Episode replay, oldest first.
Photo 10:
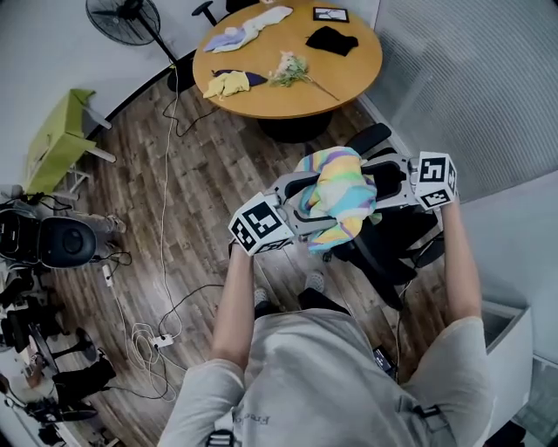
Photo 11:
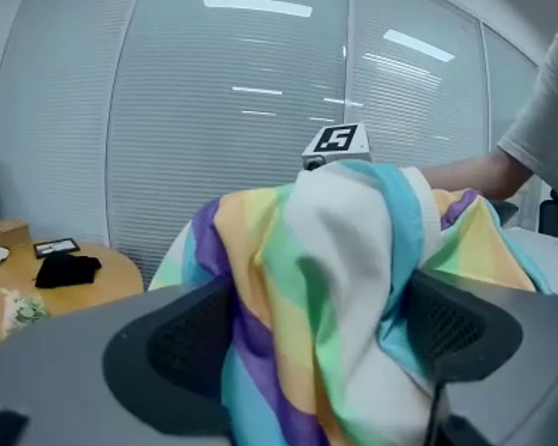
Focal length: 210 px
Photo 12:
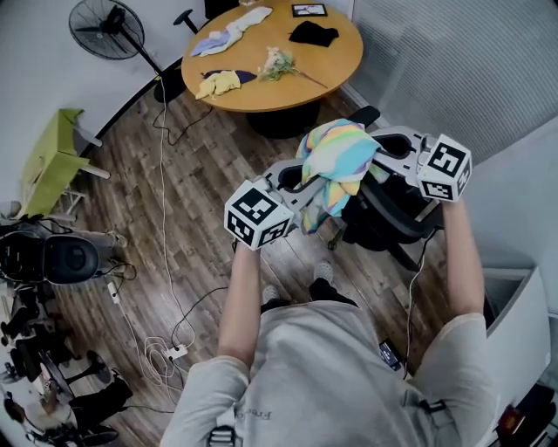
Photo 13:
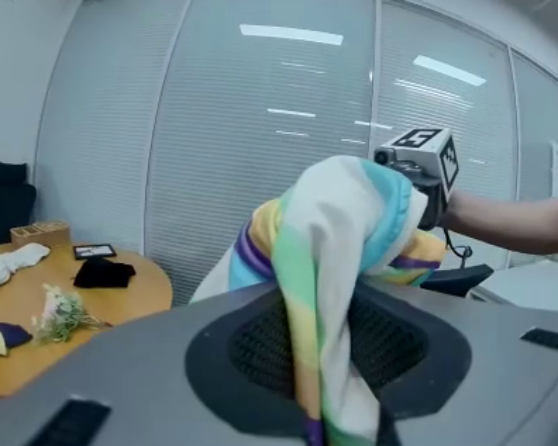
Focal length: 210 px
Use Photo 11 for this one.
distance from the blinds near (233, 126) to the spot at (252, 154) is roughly 14.6 centimetres
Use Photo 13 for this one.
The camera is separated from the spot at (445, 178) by 17.8 centimetres.
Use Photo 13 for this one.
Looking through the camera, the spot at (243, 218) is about 100.0 centimetres away.
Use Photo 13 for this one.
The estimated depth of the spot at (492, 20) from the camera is 59.2 centimetres.
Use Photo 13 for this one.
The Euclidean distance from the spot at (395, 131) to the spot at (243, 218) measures 84.7 centimetres.
